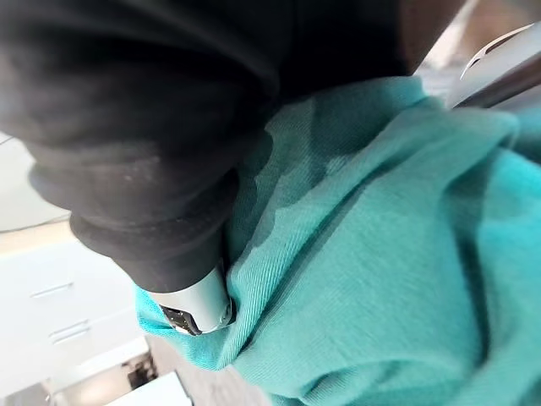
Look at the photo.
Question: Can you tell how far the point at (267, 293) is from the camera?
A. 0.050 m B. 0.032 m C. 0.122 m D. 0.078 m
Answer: D

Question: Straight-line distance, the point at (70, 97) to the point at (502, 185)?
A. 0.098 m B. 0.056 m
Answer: A

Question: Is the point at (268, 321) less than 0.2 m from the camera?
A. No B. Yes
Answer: B

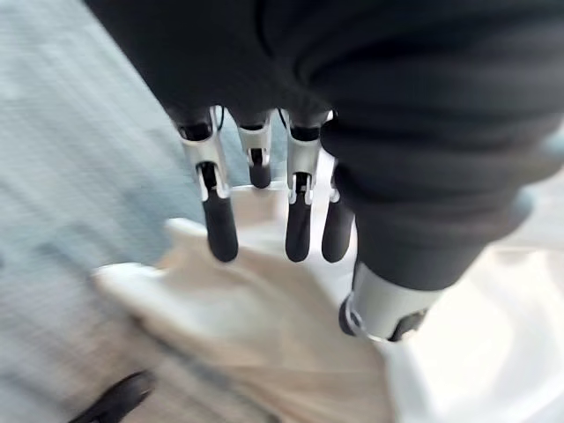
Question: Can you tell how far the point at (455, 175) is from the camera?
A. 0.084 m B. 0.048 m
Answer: B

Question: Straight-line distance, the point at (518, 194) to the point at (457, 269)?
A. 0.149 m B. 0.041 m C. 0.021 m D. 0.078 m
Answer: C

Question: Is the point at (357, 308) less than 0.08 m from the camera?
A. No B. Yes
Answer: A

